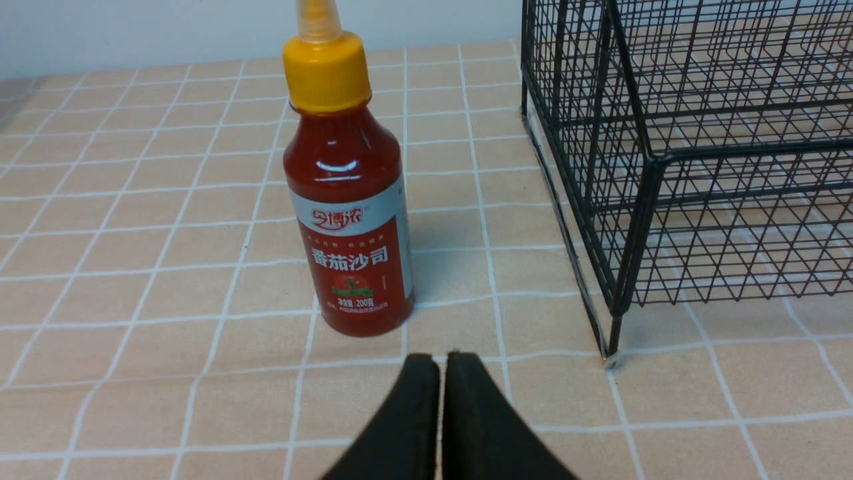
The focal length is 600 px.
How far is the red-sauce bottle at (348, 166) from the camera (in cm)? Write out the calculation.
Actual span ≈ 5.0 cm
Edge pixels: (285, 173), (401, 162)
Span in the image = √((401 - 285)² + (173 - 162)²) = 117 px
Distance from the camera = focal length · actual span / span in the image = 600 · 5.0 / 117 = 25.6 cm
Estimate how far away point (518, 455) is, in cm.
7.9
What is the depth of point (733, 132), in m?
0.430
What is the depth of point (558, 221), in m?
0.372
